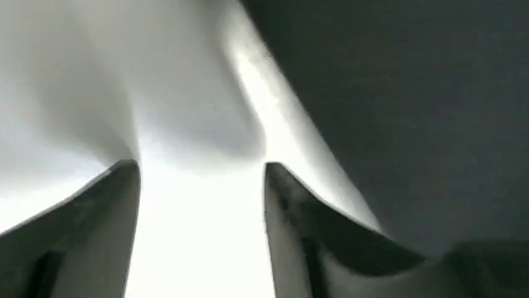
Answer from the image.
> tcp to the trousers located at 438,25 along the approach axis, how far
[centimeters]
Roughly 3.1 cm ahead of the tips.
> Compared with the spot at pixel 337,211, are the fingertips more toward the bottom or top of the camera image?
The fingertips are closer to the top edge than the spot at pixel 337,211.
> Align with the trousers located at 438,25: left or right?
I'm going with right.
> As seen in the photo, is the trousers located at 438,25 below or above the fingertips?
The trousers located at 438,25 appears above the fingertips in the photo.
